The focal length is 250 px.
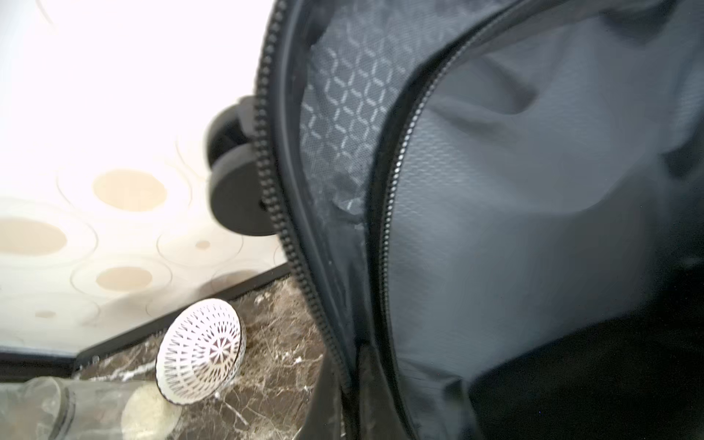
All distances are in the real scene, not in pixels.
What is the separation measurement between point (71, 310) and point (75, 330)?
60 millimetres

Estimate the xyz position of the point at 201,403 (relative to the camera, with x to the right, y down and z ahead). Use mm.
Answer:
(-200, 233, 333)

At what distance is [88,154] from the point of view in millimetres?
214

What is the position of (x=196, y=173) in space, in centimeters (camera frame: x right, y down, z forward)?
(-16.5, -4.6, 26.6)

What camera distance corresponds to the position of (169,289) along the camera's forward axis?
1.265 ft

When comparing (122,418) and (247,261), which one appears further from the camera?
(247,261)

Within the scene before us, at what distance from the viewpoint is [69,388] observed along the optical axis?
0.23 m

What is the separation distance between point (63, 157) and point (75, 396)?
20.4cm

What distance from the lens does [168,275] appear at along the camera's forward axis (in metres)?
0.36

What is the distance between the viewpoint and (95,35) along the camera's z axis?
6.45 inches

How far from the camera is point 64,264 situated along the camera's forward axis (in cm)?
28.4

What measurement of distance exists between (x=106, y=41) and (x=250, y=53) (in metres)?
0.09

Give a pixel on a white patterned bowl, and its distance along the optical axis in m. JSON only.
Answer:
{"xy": [199, 350], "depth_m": 0.349}

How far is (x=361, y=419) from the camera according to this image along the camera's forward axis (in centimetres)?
6.3

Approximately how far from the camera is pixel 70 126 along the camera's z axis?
195 millimetres

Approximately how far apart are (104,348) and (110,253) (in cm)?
22.6

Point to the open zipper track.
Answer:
[267,152]

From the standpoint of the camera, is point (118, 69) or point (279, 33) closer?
point (279, 33)

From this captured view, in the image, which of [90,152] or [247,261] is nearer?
[90,152]
